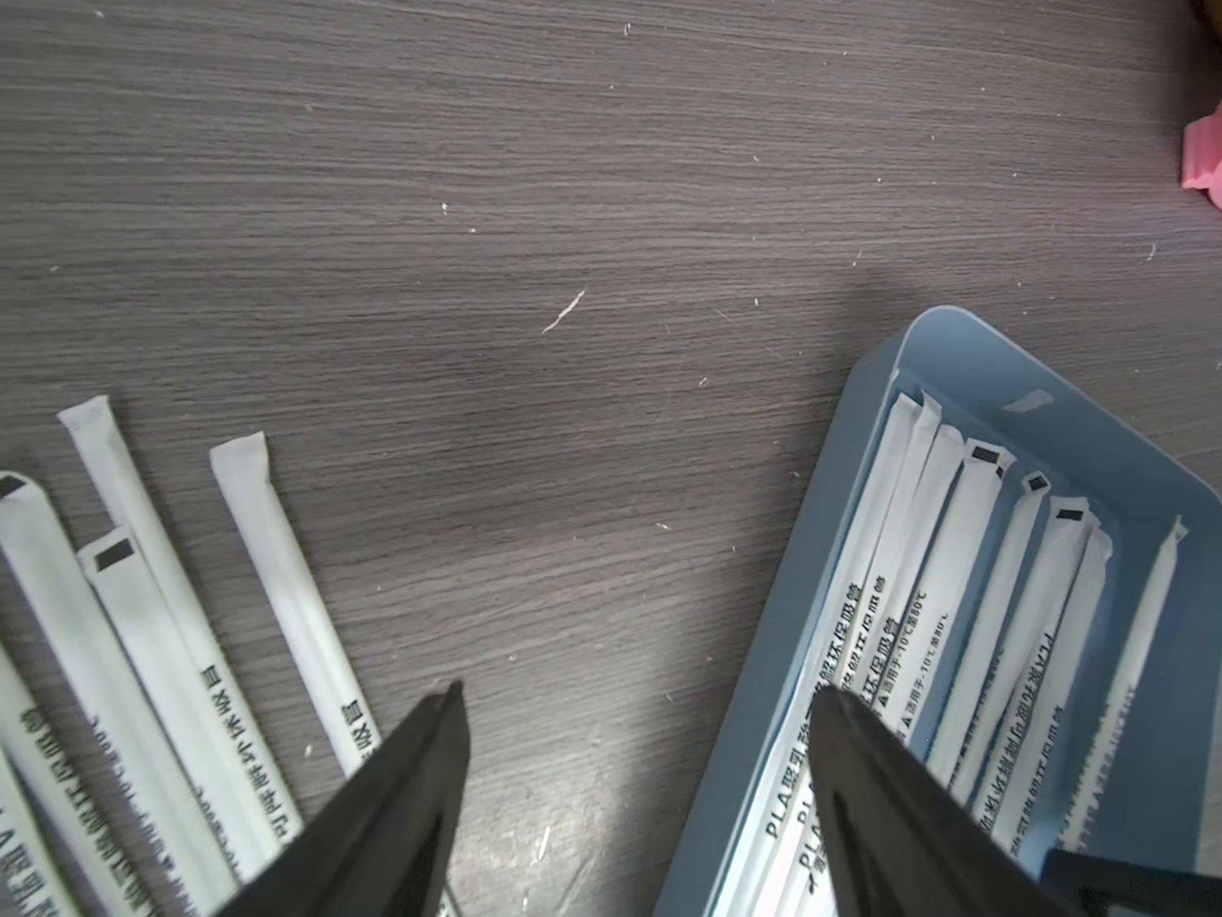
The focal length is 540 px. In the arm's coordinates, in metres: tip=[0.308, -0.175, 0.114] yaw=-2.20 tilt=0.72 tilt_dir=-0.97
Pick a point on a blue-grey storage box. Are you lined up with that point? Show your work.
Blue-grey storage box: pixel (955, 360)
Going straight down, the gripper lands at: (545, 638)
Gap right in the picture ~ 0.162 m
Gap up in the picture ~ 0.099 m
Picture right, in the arm's axes = (cos(yaw), sin(yaw)) = (cos(-2.20), sin(-2.20)) = (-0.589, -0.808)
Picture up, in the arm's axes = (-sin(yaw), cos(yaw)) = (0.808, -0.589)
Move = gap right * picture right + gap up * picture up = 0.162 * (-0.589, -0.808) + 0.099 * (0.808, -0.589) = (-0.015, -0.189) m
Goal = tip + move = (0.308, -0.175) + (-0.015, -0.189) = (0.293, -0.364) m
Distance to move = sqrt((-0.015)**2 + (-0.189)**2) = 0.190 m
Lined up (within 0.02 m)? 0.190 >= 0.02, so no
